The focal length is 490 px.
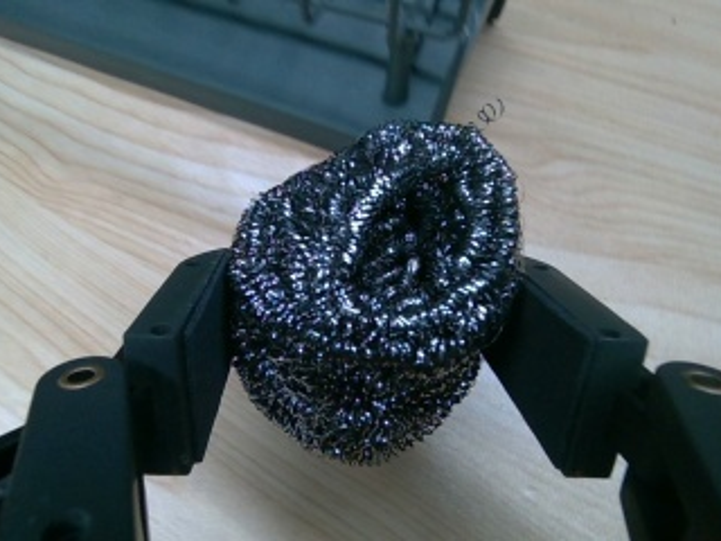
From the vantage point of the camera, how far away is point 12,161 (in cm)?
17.7

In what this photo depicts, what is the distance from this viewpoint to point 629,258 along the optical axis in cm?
16.7

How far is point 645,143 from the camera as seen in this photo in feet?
0.62

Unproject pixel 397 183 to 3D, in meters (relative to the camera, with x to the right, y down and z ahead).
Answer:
(0.006, -0.014, 0.082)

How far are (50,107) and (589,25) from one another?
22.8cm

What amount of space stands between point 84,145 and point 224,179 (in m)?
0.06

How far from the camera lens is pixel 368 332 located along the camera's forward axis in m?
0.07

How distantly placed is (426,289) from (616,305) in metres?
0.11

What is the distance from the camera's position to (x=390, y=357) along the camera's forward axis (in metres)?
0.07

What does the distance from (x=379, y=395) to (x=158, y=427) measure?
0.109ft

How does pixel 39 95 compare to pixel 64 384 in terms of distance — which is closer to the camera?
pixel 64 384

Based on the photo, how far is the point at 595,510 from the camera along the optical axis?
13.4cm

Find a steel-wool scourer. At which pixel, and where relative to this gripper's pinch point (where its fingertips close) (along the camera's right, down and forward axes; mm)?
[375, 289], offset (2, -4, -38)

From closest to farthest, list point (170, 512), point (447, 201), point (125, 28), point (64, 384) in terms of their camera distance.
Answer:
point (64, 384), point (447, 201), point (170, 512), point (125, 28)

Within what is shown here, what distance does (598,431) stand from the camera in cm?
7.7

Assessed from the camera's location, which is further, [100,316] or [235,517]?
[100,316]

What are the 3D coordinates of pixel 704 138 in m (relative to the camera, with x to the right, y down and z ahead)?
(0.126, -0.049, 0.191)

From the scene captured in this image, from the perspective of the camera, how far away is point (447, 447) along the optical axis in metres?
0.14
